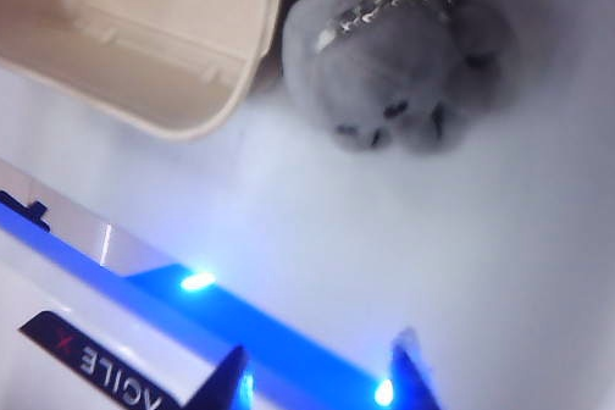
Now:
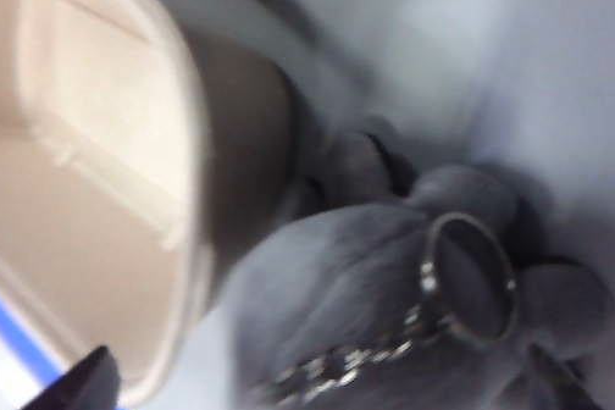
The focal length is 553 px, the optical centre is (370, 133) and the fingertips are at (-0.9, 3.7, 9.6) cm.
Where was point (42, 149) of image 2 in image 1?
[84, 35]
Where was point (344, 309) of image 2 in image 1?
out of view
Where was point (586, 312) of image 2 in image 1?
[494, 26]
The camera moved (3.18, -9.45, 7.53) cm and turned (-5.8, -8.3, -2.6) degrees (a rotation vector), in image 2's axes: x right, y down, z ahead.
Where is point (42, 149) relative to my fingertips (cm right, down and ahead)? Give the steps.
In image 1: (84, 35)
Lens distortion: small
With the camera's turn undone = (84, 35) rotated by (5.8, 8.3, 2.6) degrees = (179, -27)
Shift in y = -27 − 149 = -176 px
Pixels from centre = -27 − 133 = -160 px
Depth = (focal length × move down − pixels from centre × move ahead) / shift = (553 × (-9.45) − (-160) × 7.53) / (-176) = (-5225.85 − (-1204.8)) / (-176) = -4021.05 / (-176) = 22.8 cm
Right of the camera = (x − centre x) × depth / focal length = (42 − 370) × 22.8 / 553 = -13.5 cm
Down from the camera = (y − centre y) × depth / focal length = (149 − 133) × 22.8 / 553 = 0.7 cm
Offset = (right, down, depth) − fingertips = (-13.5, 0.7, 22.8) − (-0.9, 3.7, 9.6) = (-12.6, -3.0, 13.2) cm
Would closing now pinch that exact spot? no
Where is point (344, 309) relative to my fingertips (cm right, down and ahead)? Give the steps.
In image 1: out of view, so can't triangulate
Depth ≈ 9.4 cm
Right of the camera = (x − centre x) × depth / focal length = (344 − 370) × 9.4 / 553 = -0.4 cm
Down from the camera = (y − centre y) × depth / focal length = (309 − 133) × 9.4 / 553 = 3.0 cm
Offset = (right, down, depth) − fingertips = (-0.4, 3.0, 9.4) − (-0.9, 3.7, 9.6) = (0.5, -0.7, -0.2) cm
Would closing now pinch that exact spot? yes
